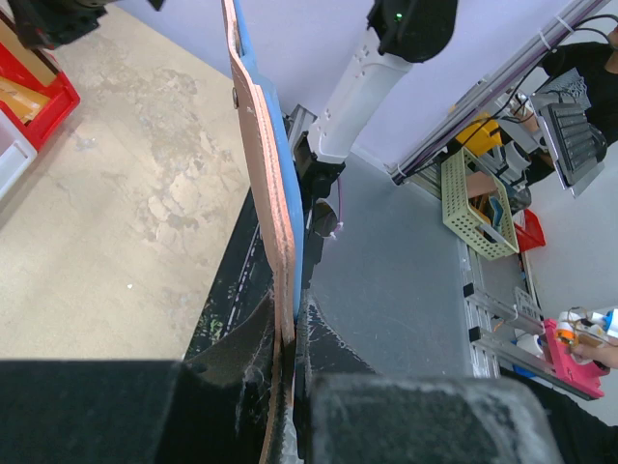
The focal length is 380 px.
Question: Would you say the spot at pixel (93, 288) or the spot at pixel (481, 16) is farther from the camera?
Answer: spot at pixel (481, 16)

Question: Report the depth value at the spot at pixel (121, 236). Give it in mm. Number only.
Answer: 502

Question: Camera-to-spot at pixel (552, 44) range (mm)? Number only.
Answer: 681

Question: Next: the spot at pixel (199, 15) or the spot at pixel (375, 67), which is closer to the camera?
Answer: spot at pixel (375, 67)

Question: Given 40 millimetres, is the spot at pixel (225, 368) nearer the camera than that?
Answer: No.

